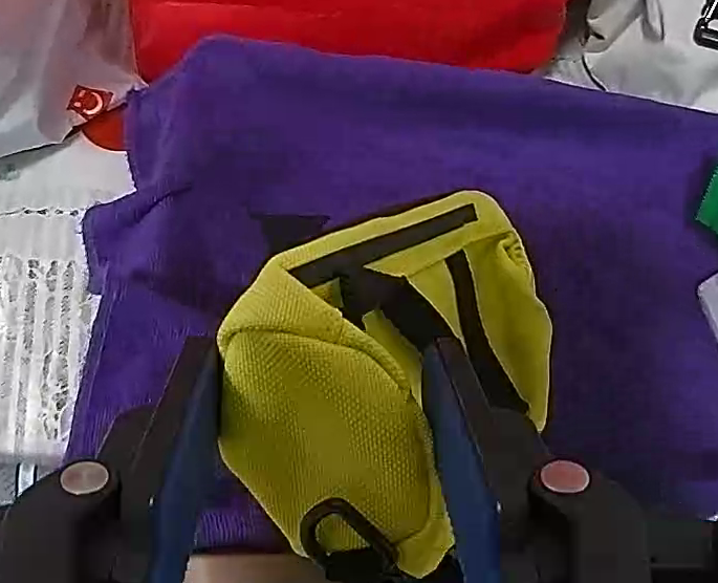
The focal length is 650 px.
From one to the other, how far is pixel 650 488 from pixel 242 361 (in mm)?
203

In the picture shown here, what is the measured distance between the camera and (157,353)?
0.641ft

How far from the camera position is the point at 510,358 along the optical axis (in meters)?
0.167

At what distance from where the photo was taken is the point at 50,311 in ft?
0.780

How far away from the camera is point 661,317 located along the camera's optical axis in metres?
0.282

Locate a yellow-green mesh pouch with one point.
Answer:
(375, 376)

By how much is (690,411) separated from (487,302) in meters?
0.154

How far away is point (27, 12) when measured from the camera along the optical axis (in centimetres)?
22.2

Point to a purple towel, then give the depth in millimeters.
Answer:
(595, 219), 305 millimeters

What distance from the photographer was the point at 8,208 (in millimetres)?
256

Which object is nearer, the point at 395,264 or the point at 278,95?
the point at 395,264

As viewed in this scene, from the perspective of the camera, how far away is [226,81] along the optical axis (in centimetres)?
27.0

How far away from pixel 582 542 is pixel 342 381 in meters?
0.051

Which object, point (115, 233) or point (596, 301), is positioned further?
point (596, 301)

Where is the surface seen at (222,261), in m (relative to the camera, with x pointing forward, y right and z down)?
(0.240, -0.051, -0.011)

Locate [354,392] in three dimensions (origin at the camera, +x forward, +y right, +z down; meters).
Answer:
(0.109, -0.001, 0.017)

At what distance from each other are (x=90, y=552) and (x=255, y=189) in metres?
0.211

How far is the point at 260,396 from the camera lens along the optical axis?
111 millimetres

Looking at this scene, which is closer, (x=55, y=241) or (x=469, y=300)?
(x=469, y=300)
